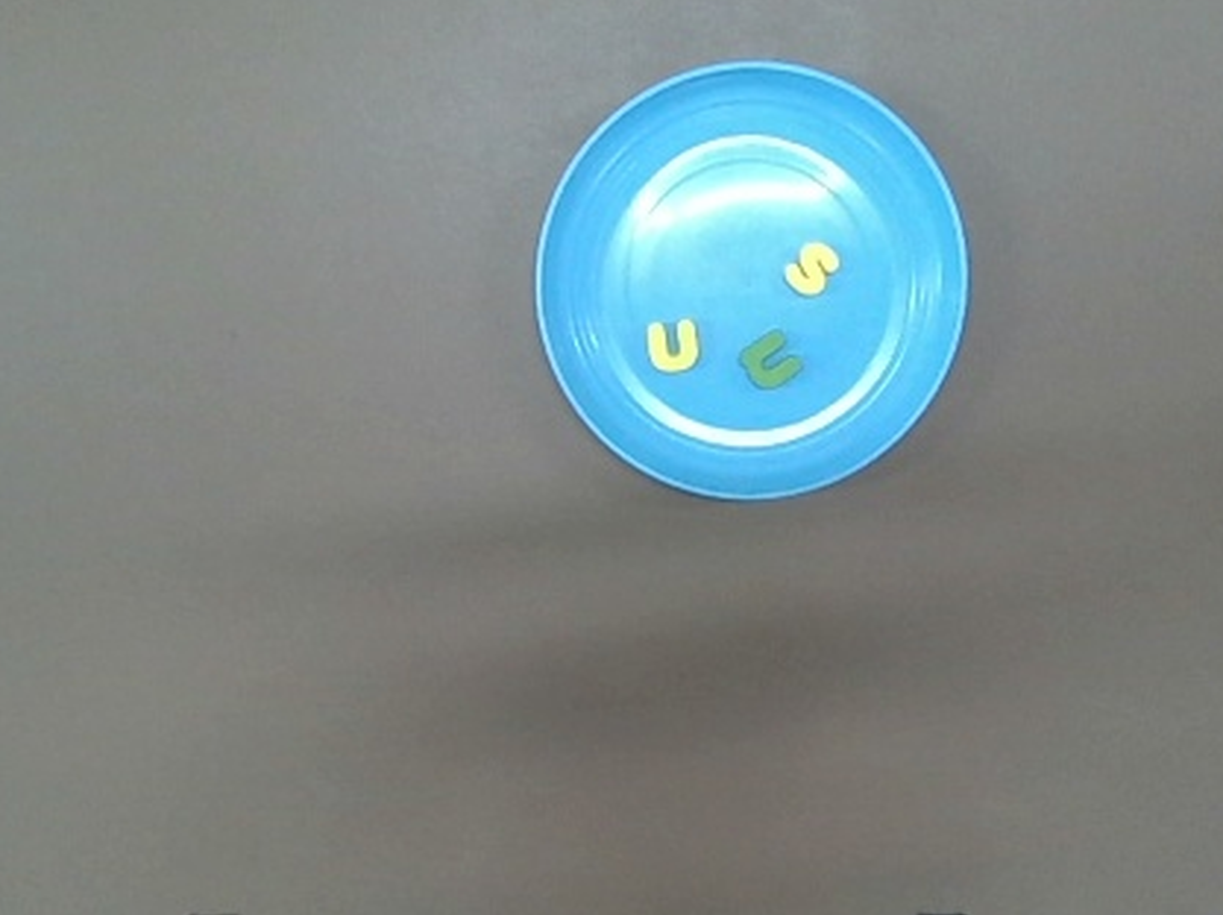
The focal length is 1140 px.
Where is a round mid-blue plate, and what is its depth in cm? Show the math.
Position in the image: (752, 277)
Edge pixels: (752, 63), (752, 497)
Span in the image = 497 - 63 = 434 px
True span: about 19.7 cm
Depth = focal length * true span / span in the image = 1140 * 19.7 / 434 = 51.7 cm
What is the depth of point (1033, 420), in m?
0.56
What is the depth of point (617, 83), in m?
0.53
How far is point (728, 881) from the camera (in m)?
0.61
